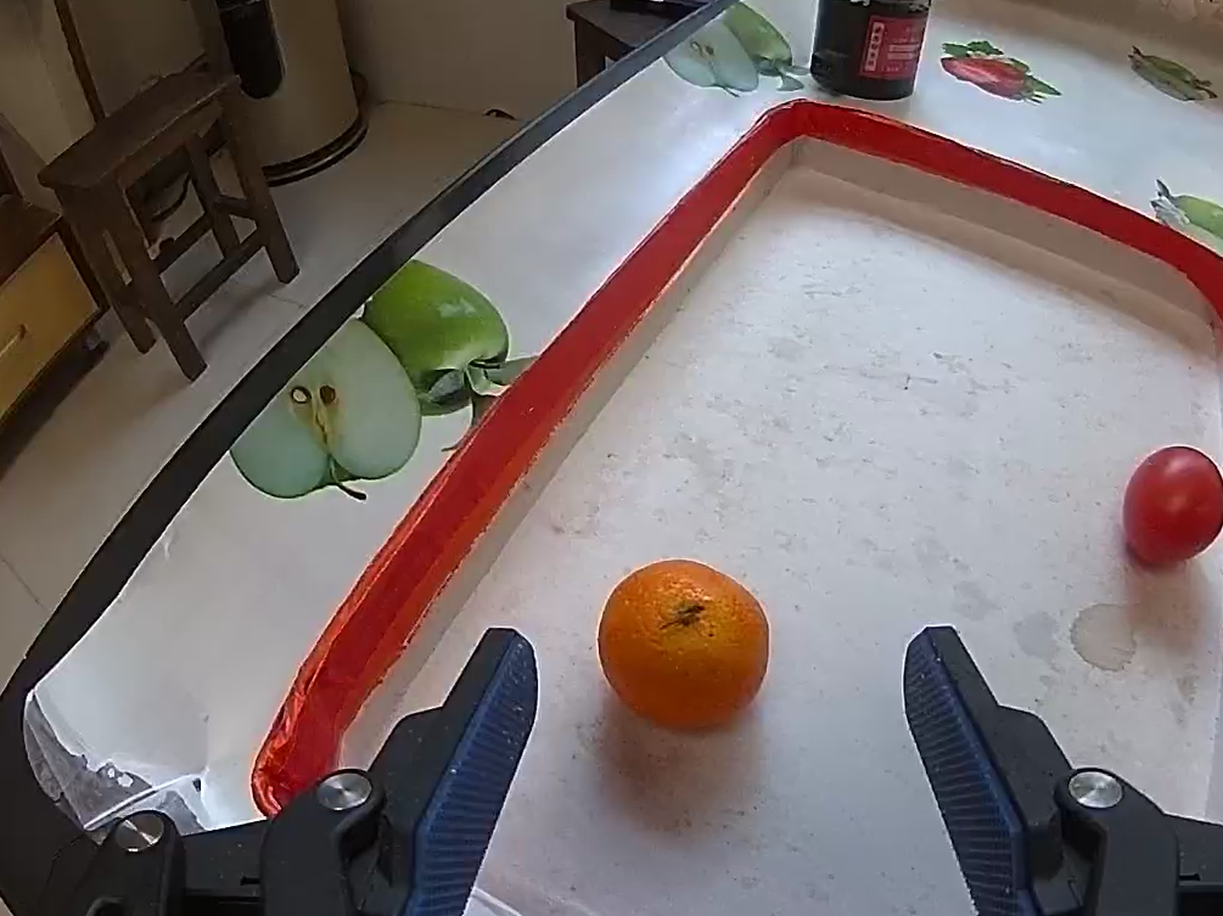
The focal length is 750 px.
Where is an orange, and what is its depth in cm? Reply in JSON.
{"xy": [684, 645], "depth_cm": 13.9}
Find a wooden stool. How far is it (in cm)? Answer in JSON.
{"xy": [144, 139], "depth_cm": 93.9}
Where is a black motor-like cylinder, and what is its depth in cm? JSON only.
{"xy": [869, 22], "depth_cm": 32.1}
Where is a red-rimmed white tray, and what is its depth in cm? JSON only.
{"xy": [538, 430], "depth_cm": 18.6}
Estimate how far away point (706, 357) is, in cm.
22.7
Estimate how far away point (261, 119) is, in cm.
147.9
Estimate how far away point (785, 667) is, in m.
0.17
